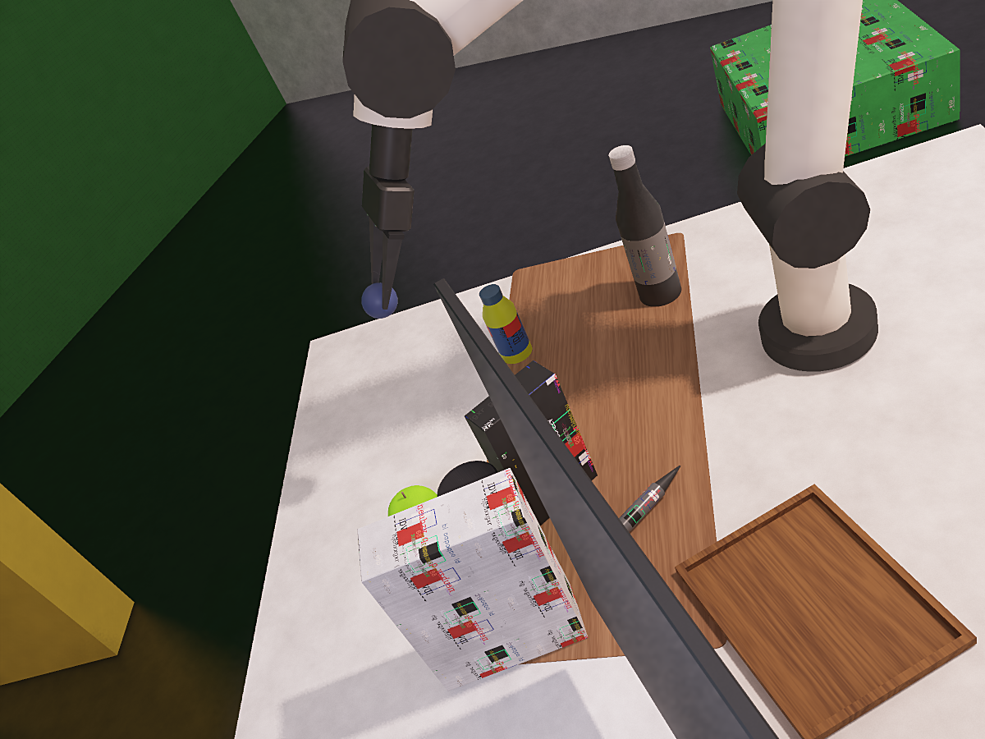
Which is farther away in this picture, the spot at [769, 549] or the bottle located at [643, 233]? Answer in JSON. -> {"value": "bottle located at [643, 233]"}
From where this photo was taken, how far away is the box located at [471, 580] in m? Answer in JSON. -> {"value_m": 0.765}
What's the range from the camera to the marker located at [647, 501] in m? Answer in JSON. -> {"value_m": 0.929}
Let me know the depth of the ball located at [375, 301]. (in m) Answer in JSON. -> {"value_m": 0.922}
